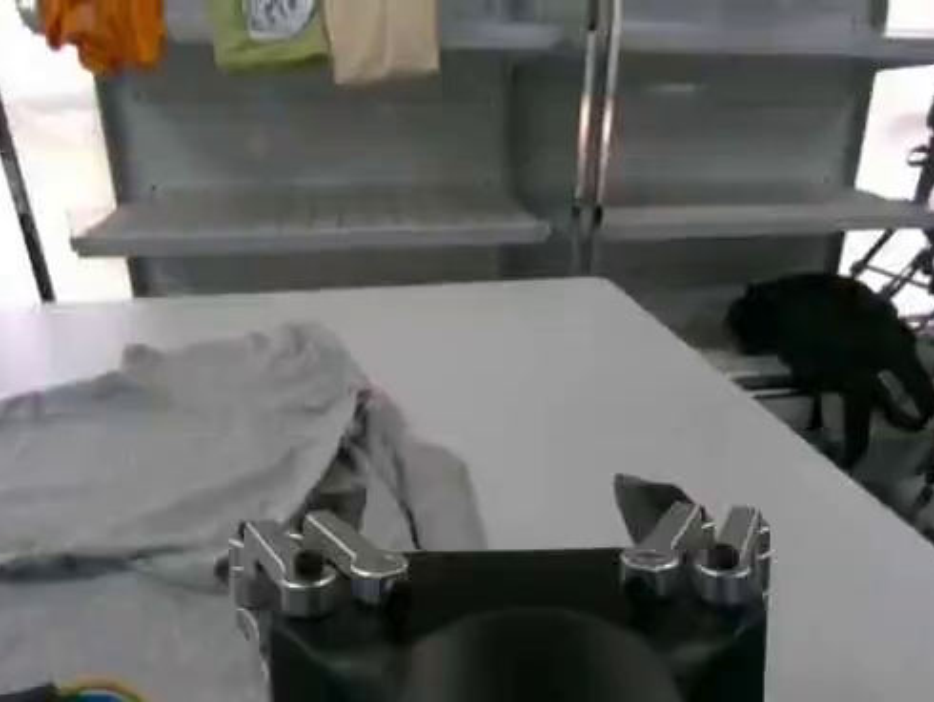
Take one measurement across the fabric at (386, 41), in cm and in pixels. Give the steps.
Real size: about 18.5 cm
Edge pixels: (330, 41), (437, 41)
Size in the image = 437 - 330 = 107 px
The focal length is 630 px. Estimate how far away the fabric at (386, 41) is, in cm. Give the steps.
Depth = focal length * real size / size in the image = 630 * 18.5 / 107 = 108.9 cm
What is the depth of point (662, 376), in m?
0.538
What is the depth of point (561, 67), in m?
1.434
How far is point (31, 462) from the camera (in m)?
0.408
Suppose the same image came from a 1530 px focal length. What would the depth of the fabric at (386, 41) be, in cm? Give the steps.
Depth = focal length * real size / size in the image = 1530 * 18.5 / 107 = 264.5 cm
